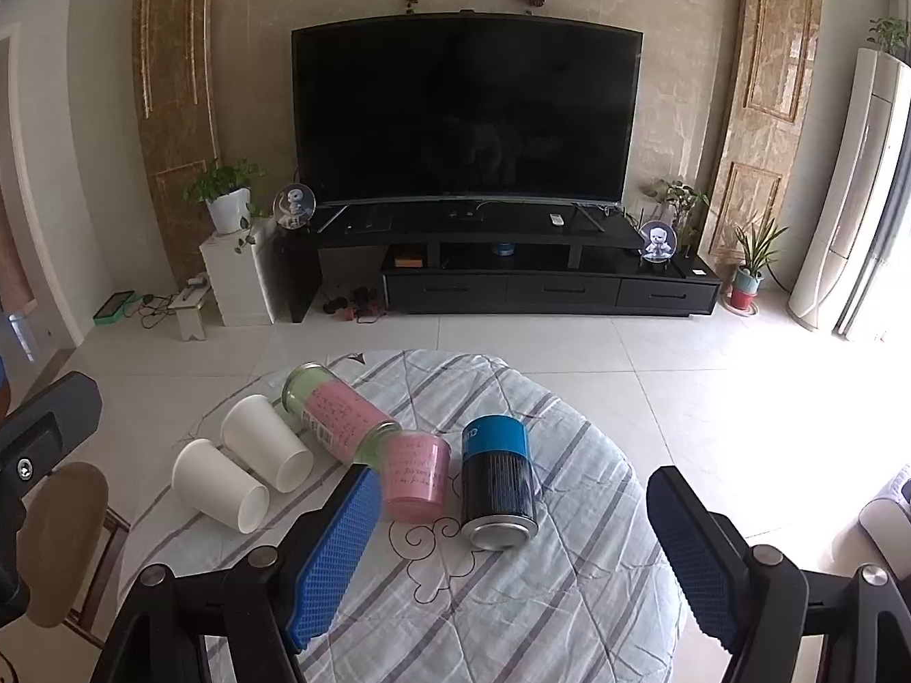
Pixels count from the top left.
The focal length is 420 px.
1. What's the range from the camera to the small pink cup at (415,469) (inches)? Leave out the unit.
13.7
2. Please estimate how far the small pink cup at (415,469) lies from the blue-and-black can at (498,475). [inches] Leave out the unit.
2.8
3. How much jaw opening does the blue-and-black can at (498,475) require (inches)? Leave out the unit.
2.4
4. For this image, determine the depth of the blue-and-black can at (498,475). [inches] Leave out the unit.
13.5
